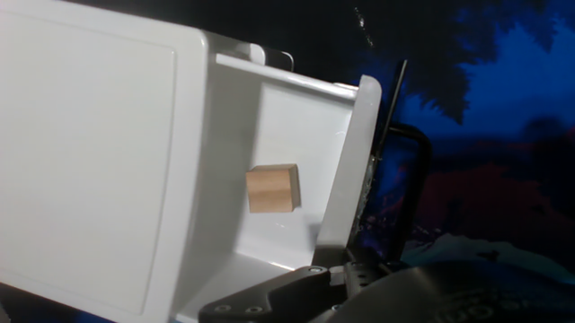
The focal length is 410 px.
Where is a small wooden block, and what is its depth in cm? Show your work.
Position in the image: (272, 180)
Edge pixels: (247, 190), (298, 187)
Size in the image = sqrt((298 - 247)^2 + (190 - 187)^2) = 51 px
Physical size ≈ 3.7 cm
Depth = focal length * physical size / size in the image = 410 * 3.7 / 51 = 29.7 cm
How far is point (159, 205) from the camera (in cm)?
22.6
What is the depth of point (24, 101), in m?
0.23
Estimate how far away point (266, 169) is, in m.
0.29
